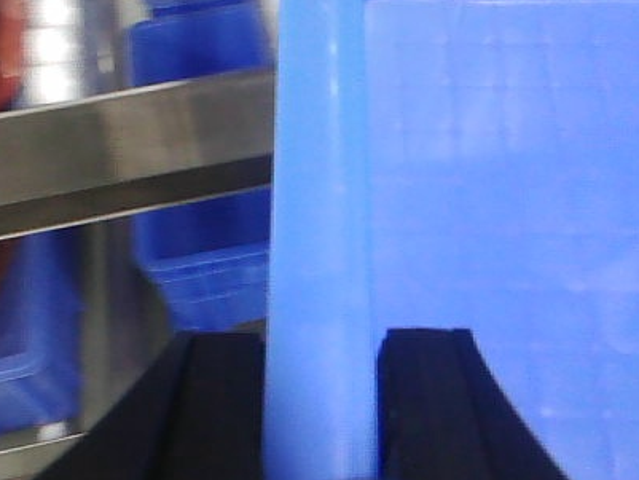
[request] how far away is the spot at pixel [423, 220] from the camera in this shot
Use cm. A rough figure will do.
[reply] About 30 cm from the camera.
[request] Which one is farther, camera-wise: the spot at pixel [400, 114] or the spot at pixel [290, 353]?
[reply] The spot at pixel [400, 114] is further.
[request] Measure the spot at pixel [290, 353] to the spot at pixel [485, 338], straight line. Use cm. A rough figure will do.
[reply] I'd say 19 cm.
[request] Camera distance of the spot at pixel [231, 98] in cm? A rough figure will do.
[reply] Estimated at 41 cm.
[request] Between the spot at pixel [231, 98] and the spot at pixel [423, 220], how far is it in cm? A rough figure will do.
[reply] Around 15 cm, point to point.
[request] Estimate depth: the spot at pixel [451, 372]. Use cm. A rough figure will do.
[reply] Estimated at 10 cm.
